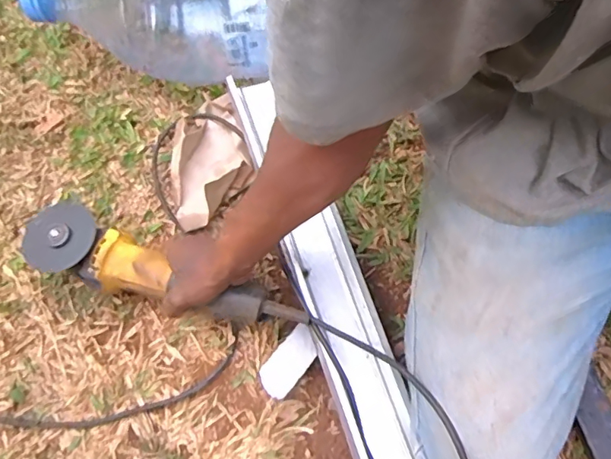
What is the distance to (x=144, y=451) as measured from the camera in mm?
566

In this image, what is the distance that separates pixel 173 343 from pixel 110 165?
28.3 centimetres

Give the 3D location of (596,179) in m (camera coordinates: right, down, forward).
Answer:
(0.217, -0.037, 0.372)

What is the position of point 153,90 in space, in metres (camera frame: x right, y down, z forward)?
(-0.235, -0.215, 0.774)

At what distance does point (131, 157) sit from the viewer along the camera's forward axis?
0.723 meters

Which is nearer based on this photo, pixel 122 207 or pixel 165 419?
pixel 165 419

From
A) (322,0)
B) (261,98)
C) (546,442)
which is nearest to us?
(322,0)

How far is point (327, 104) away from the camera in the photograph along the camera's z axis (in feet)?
0.961

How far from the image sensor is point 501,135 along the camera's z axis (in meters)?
0.377

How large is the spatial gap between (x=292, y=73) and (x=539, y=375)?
1.054ft

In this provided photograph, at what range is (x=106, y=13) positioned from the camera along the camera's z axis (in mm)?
723

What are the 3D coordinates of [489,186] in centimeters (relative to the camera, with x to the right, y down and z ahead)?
(14.5, -3.4, 39.5)

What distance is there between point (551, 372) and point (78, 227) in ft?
1.693

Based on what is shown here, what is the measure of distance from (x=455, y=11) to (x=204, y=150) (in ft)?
1.604

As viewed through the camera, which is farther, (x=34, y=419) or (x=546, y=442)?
(x=34, y=419)

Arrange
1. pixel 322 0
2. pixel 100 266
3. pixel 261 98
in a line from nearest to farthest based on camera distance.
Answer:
pixel 322 0 → pixel 100 266 → pixel 261 98

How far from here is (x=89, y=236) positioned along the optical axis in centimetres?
58.2

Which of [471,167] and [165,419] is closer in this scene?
[471,167]

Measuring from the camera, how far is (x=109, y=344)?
610mm

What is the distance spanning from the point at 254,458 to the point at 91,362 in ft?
0.744

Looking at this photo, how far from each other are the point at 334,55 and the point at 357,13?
0.032 meters

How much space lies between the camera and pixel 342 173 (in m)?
0.410

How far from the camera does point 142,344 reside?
0.605 meters
